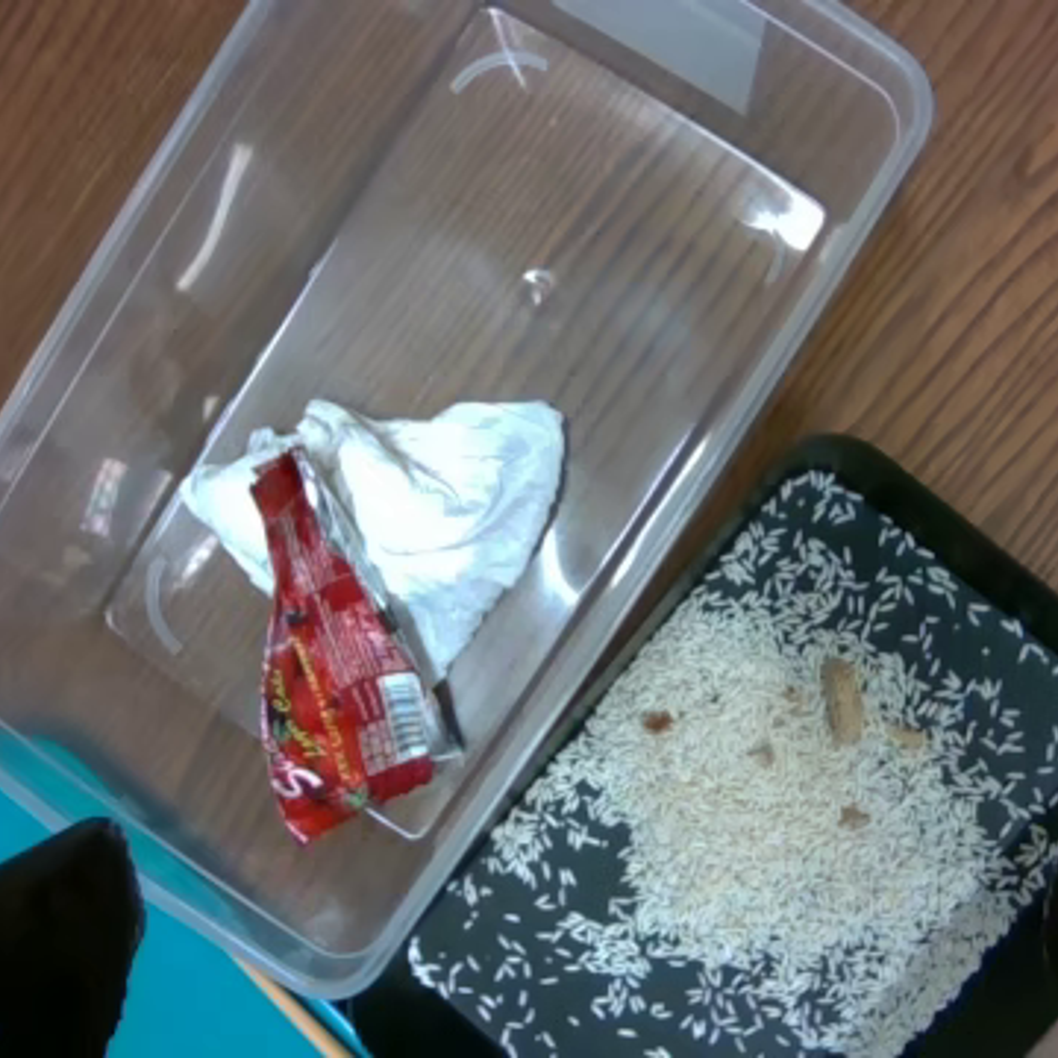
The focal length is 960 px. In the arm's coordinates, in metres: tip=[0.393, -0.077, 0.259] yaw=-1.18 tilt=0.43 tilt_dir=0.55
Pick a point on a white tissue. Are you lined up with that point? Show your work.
White tissue: pixel (442, 483)
Where the gripper would land: (643, 616)
Error right in the picture ≈ -0.073 m
Error up in the picture ≈ 0.048 m
Picture right, in the arm's axes = (cos(yaw), sin(yaw)) = (cos(-1.18), sin(-1.18)) = (0.381, -0.925)
Picture up, in the arm's axes = (-sin(yaw), cos(yaw)) = (0.925, 0.381)
Move = error right × picture right + error up × picture up = -0.073 × (0.381, -0.925) + 0.048 × (0.925, 0.381) = (0.017, 0.086) m
Target = tip + move = (0.393, -0.077) + (0.017, 0.086) = (0.410, 0.009) m
Length of the move = √(0.017² + 0.086²) = 0.088 m
Lined up (within 0.02 m)? 0.088 ≥ 0.02, so no
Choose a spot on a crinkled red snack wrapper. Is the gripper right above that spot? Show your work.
Crinkled red snack wrapper: pixel (351, 721)
Where the gripper would land: (643, 616)
Error right in the picture ≈ -0.104 m
Error up in the picture ≈ -0.037 m
Picture right, in the arm's axes = (cos(yaw), sin(yaw)) = (cos(-1.18), sin(-1.18)) = (0.381, -0.925)
Picture up, in the arm's axes = (-sin(yaw), cos(yaw)) = (0.925, 0.381)
Move = error right × picture right + error up × picture up = -0.104 × (0.381, -0.925) + (-0.037) × (0.925, 0.381) = (-0.074, 0.082) m
Target = tip + move = (0.393, -0.077) + (-0.074, 0.082) = (0.319, 0.005) m
Length of the move = √((-0.074)² + 0.082²) = 0.110 m
Lined up (within 0.02 m)? 0.110 ≥ 0.02, so no
